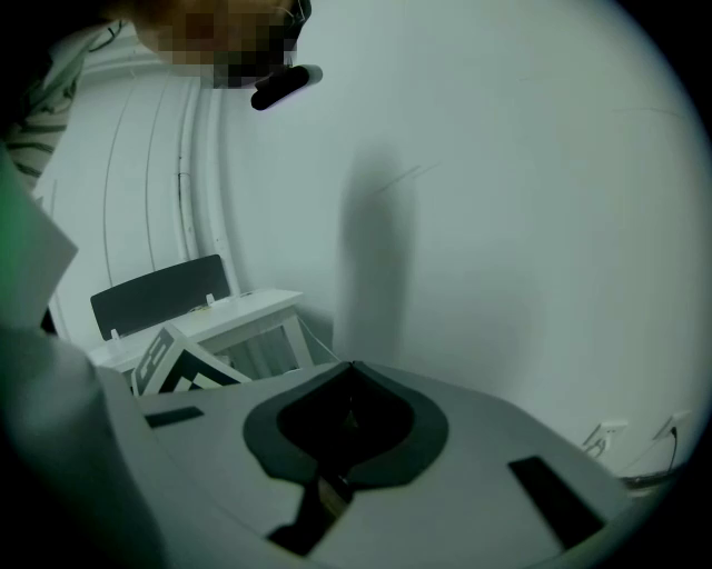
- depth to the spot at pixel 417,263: 0.35 meters
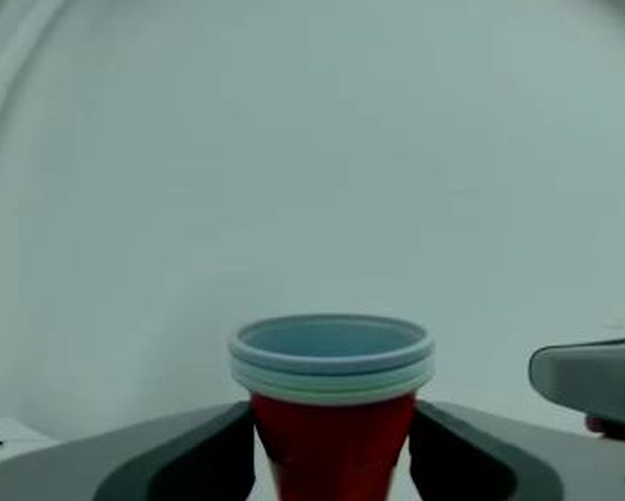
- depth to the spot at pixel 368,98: 0.48 meters
